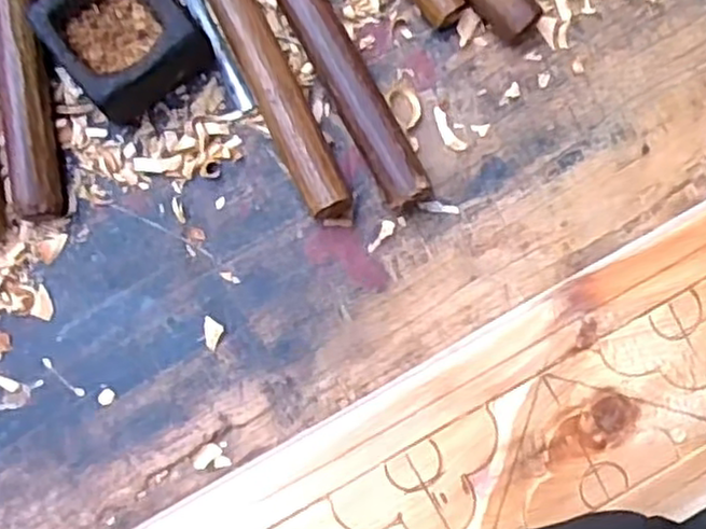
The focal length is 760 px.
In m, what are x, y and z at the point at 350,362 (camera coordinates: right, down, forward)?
(-0.001, 0.039, 0.302)

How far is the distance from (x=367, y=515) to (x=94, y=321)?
12.9cm

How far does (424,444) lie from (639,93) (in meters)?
0.17

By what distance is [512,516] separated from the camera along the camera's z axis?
27.2 centimetres

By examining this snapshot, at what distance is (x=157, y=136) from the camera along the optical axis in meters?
0.30

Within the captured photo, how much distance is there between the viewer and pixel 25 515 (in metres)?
0.29

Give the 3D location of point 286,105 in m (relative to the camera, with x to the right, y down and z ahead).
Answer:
(-0.025, -0.059, 0.289)

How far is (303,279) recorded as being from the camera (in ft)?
0.99

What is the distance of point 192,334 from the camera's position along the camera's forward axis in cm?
30.1

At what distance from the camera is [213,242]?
0.30 m

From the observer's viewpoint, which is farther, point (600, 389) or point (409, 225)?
point (409, 225)

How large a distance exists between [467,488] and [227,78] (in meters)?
0.18

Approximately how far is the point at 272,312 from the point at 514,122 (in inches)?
4.86

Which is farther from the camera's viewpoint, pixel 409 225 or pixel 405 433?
pixel 409 225

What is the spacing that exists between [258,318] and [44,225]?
0.293ft

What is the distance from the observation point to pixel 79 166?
302 millimetres

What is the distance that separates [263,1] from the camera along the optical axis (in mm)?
307

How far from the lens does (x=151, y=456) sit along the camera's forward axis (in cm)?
29.7

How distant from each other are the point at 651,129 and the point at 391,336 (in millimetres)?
135

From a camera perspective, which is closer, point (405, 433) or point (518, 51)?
point (405, 433)

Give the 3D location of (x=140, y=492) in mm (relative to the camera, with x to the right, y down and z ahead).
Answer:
(-83, 89, 296)
